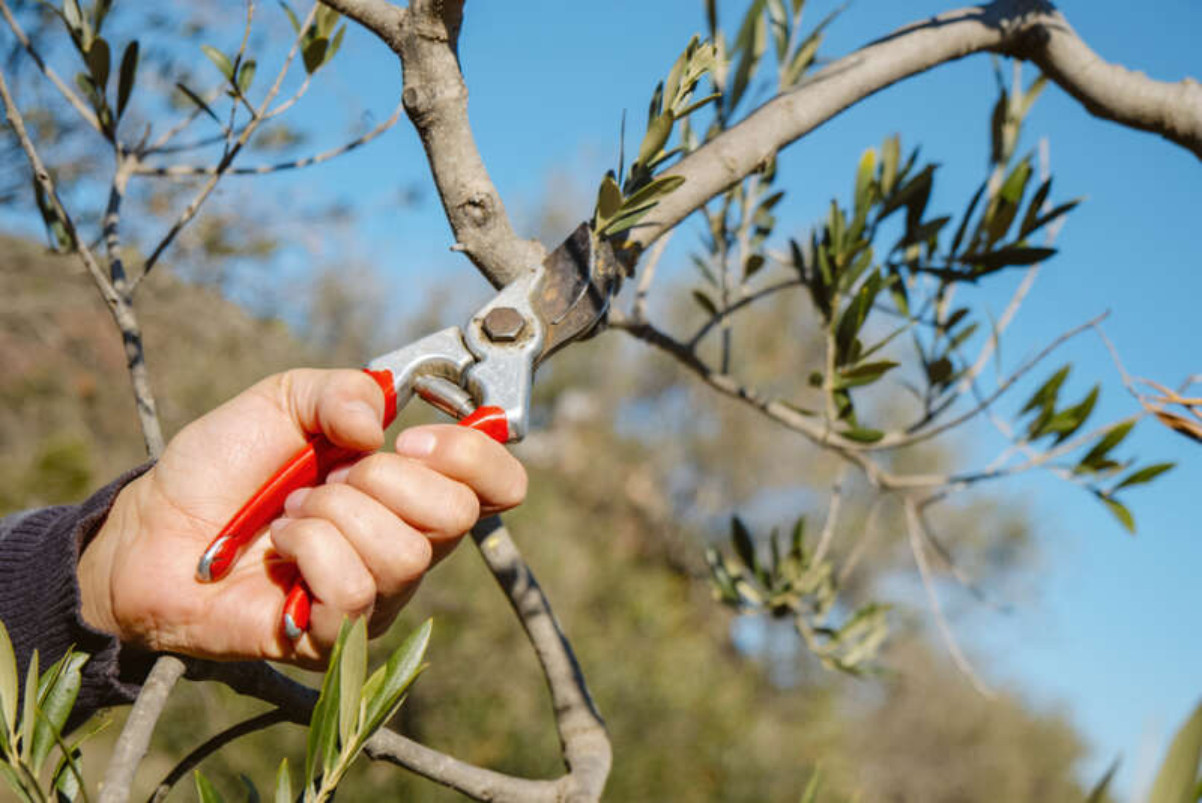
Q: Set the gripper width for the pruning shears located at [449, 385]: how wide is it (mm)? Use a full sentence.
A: The physical width of the pruning shears located at [449, 385] comes out to 53mm.
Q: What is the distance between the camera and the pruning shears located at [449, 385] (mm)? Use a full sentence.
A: The range from the camera to the pruning shears located at [449, 385] is 469mm.
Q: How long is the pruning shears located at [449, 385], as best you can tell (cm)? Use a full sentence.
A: In real life, the pruning shears located at [449, 385] is about 21cm long.
